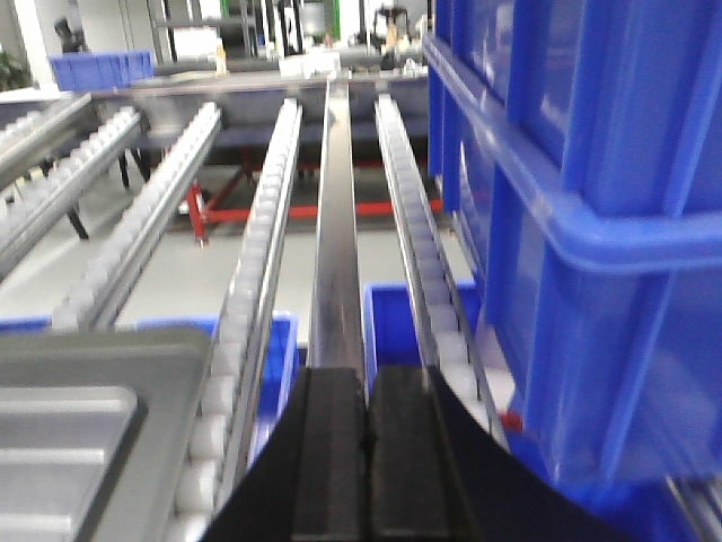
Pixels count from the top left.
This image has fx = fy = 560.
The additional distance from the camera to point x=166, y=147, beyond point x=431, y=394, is 100.5 centimeters.
